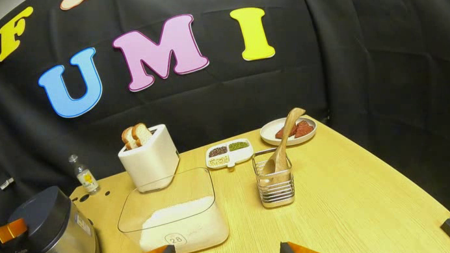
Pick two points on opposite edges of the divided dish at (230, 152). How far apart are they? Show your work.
Actual size ≈ 16.1 cm
Edges: (205, 162), (252, 147)
Size in the image = √((252 − 205)² + (162 − 147)²) = 49 px
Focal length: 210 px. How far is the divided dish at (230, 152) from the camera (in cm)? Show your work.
Distance = focal length × actual size ÷ size in the image = 210 × 16.1 ÷ 49 = 69.0 cm
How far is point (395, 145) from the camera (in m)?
0.736
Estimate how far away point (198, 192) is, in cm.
49.0
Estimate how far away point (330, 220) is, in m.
0.329
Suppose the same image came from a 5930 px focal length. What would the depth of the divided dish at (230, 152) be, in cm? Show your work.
Distance = focal length × actual size ÷ size in the image = 5930 × 16.1 ÷ 49 = 1948.4 cm
